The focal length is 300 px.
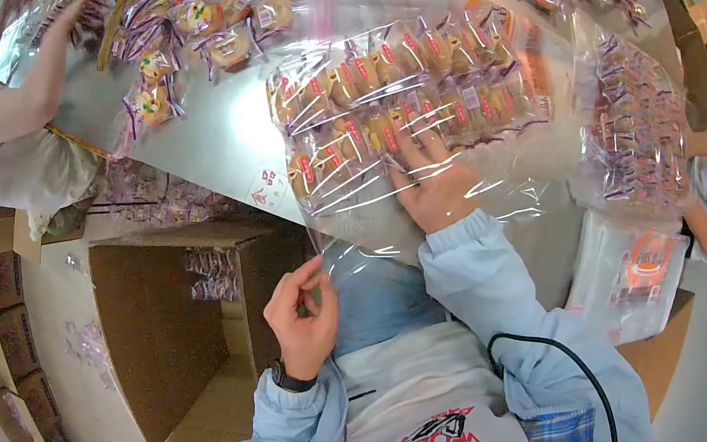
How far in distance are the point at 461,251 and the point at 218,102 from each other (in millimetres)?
387

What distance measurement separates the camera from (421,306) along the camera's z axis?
443 mm

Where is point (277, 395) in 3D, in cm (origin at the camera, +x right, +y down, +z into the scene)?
(-9.3, 21.5, 31.4)

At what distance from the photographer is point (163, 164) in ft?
1.277

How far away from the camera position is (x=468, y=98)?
32.9cm

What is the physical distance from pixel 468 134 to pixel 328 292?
0.252m

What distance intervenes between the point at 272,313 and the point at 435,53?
36.3 cm

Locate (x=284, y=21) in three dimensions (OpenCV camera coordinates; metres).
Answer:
(-0.098, -0.286, 0.352)

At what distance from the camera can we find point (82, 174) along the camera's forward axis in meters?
0.489

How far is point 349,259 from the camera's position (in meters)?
0.452

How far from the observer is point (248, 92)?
0.386m

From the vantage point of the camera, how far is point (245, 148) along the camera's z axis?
15.53 inches

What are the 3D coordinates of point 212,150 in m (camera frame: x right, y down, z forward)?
(-0.205, -0.102, 0.393)

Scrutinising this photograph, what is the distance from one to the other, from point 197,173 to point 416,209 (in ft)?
1.023

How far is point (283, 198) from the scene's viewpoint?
39.8 cm

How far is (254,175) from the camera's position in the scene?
1.296ft

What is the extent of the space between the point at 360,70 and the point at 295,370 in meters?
0.366
